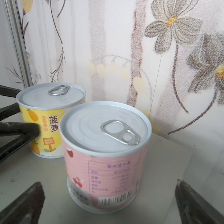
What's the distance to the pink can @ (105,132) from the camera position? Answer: The depth is 0.105 metres.
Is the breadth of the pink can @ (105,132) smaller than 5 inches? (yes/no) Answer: Yes
